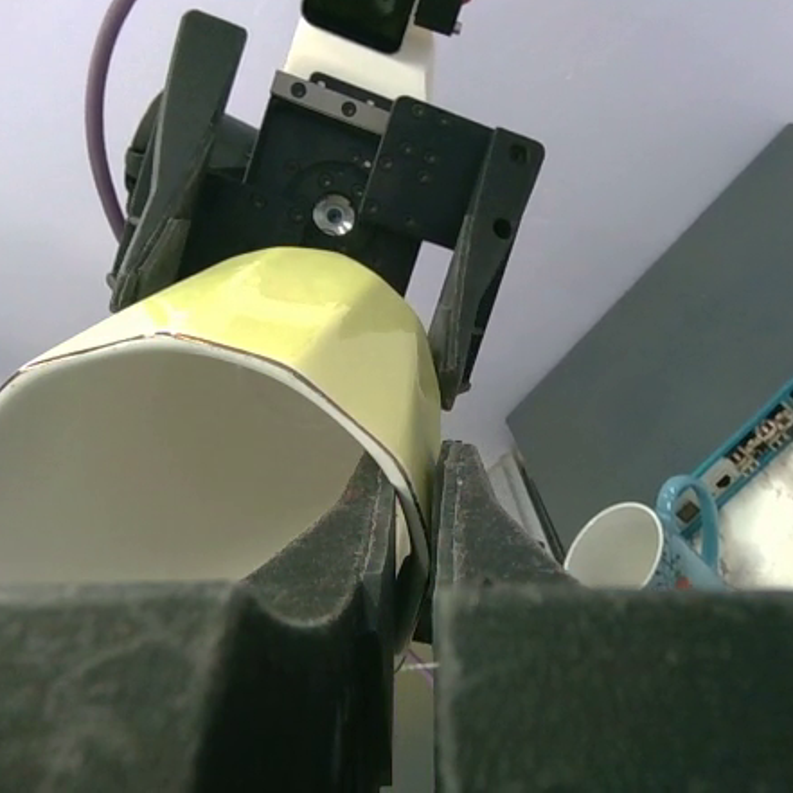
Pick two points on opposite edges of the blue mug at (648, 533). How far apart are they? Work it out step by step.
Actual size ≈ 9.7 cm
Opposite edges: (579, 533), (718, 533)
Size in the image = 718 − 579 = 139 px
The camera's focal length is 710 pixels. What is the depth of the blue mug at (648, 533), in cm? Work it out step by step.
Distance from the camera = focal length × actual size ÷ size in the image = 710 × 9.7 ÷ 139 = 49.5 cm
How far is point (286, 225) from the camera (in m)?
0.267
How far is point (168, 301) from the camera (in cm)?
13.1
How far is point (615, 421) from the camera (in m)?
0.654
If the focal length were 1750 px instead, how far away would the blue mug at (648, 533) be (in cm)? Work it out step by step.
Distance from the camera = focal length × actual size ÷ size in the image = 1750 × 9.7 ÷ 139 = 122.1 cm
